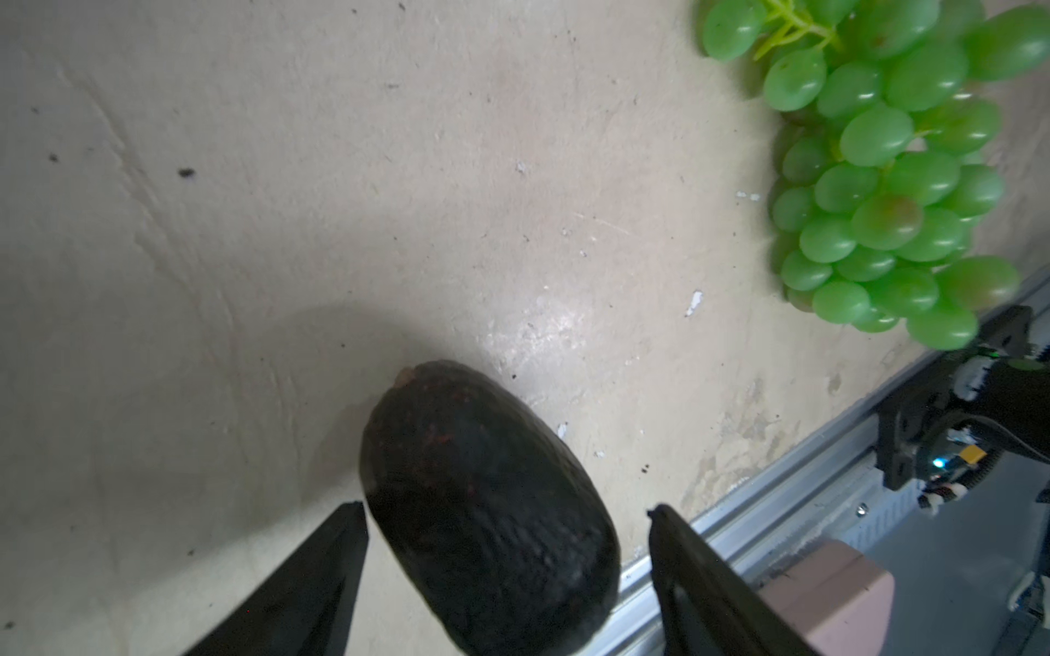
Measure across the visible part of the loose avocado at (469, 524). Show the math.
Real size ≈ 4.8 cm
Edges: (404, 570), (572, 453)
Apparent size = √((572 − 404)² + (570 − 453)²) = 205 px
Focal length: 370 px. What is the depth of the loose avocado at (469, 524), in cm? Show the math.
Distance from the camera = focal length × real size / apparent size = 370 × 4.8 / 205 = 8.7 cm
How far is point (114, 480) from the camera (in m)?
0.092
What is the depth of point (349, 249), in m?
0.103
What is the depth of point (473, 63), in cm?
10.7
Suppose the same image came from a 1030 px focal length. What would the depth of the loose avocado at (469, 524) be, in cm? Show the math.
Distance from the camera = focal length × real size / apparent size = 1030 × 4.8 / 205 = 24.1 cm
